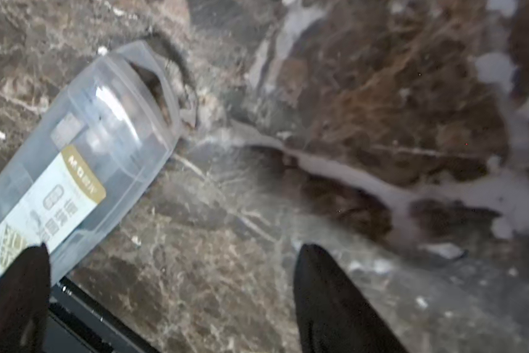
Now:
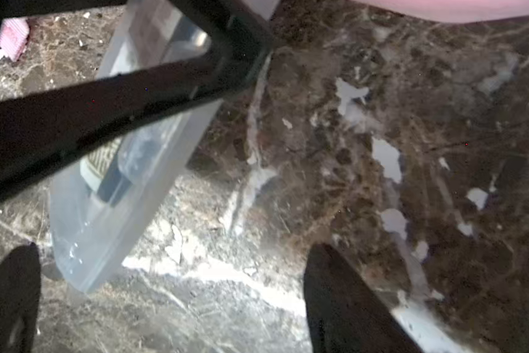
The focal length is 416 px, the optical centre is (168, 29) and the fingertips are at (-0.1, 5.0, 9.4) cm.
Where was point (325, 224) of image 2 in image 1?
[390, 77]
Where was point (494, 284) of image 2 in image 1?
out of view
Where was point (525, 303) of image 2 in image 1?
out of view
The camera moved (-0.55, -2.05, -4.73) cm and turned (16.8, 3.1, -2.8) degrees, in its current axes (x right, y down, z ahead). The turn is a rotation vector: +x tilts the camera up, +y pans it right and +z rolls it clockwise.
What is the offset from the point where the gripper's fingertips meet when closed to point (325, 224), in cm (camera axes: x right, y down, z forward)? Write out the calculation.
Same point in image 1: (390, 77)
Lens distortion: small
Corrected for the turn = (390, 77) rotated by (-16.8, -3.1, 2.8) degrees = (373, 217)
Disparity in x = 373 - 325 = 48 px
Pixels from centre = 373 - 168 = 205 px
Depth = (focal length * move right - pixels from centre * move ahead) / disparity = (416 * (-0.55) - 205 * (-4.73)) / 48 = (-228.8 - (-969.65)) / 48 = 740.85 / 48 = 15.4 cm
Right of the camera ≈ 5.8 cm
Down from the camera ≈ 6.8 cm
Offset = (right, down, depth) - fingertips = (5.8, 6.8, 15.4) - (-0.1, 5.0, 9.4) = (5.9, 1.8, 6.0) cm
Would closing now pinch that exact spot? no
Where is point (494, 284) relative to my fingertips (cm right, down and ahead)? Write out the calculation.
Same point in image 1: out of view, so can't triangulate
Depth by eye ≈ 13.4 cm
Right of the camera ≈ 10.6 cm
Down from the camera ≈ 7.7 cm
Offset = (right, down, depth) - fingertips = (10.6, 7.7, 13.4) - (-0.1, 5.0, 9.4) = (10.7, 2.7, 4.0) cm
Would closing now pinch that exact spot? no
